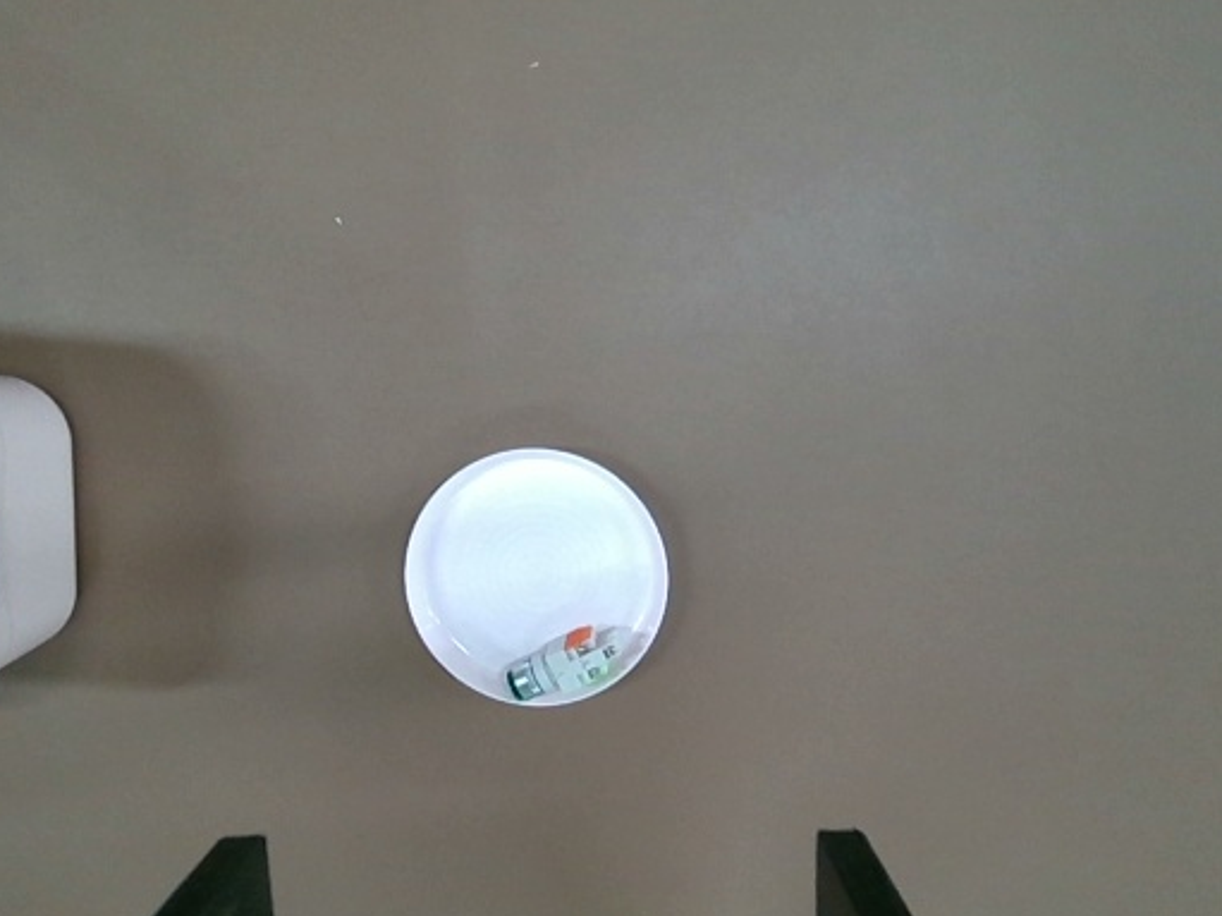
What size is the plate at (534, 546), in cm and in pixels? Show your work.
True span ≈ 18.1 cm
Edge pixels: (408, 591), (664, 563)
Span in the image = √((664 − 408)² + (591 − 563)²) = 258 px
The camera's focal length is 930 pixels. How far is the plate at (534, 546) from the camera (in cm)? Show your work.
Depth = focal length × true span / span in the image = 930 × 18.1 / 258 = 65.2 cm
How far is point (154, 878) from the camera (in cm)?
72.3
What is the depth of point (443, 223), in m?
0.628
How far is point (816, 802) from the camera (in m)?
0.680
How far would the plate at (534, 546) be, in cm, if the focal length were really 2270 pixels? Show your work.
Depth = focal length × true span / span in the image = 2270 × 18.1 / 258 = 159.3 cm
